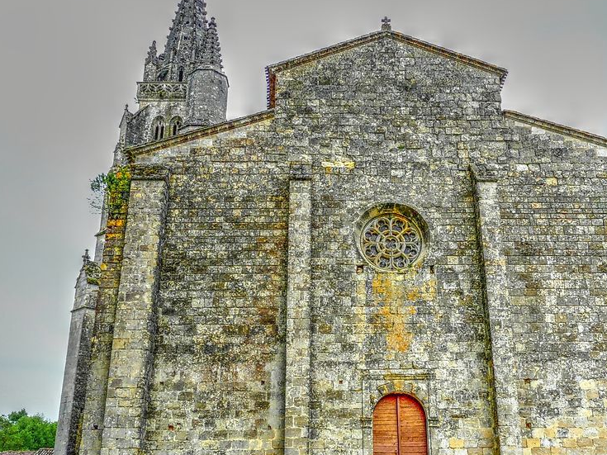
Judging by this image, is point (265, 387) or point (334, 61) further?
point (334, 61)

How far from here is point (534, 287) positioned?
12.9m

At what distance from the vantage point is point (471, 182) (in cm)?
1399

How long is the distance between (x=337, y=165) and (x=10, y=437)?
62542 mm

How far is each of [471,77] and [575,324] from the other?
6.98 m

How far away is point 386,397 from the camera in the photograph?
1245 cm

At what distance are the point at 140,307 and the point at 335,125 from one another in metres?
6.52

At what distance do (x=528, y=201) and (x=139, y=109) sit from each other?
25998mm

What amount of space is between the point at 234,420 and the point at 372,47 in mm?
10170

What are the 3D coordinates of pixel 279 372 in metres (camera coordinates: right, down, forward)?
(-0.52, 3.18, 12.42)

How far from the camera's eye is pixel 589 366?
12266 mm

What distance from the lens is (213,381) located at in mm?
12509

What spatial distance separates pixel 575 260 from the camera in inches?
518

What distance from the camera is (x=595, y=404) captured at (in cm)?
1199

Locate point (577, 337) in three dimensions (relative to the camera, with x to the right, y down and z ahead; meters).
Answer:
(6.25, 2.50, 12.48)

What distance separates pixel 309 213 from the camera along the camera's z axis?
1347cm

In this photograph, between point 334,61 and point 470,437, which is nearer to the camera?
point 470,437

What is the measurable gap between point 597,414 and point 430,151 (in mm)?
7242

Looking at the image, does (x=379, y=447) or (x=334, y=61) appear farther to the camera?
(x=334, y=61)

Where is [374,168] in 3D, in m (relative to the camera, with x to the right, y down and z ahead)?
(1.80, -1.48, 14.20)

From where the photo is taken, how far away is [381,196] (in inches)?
549
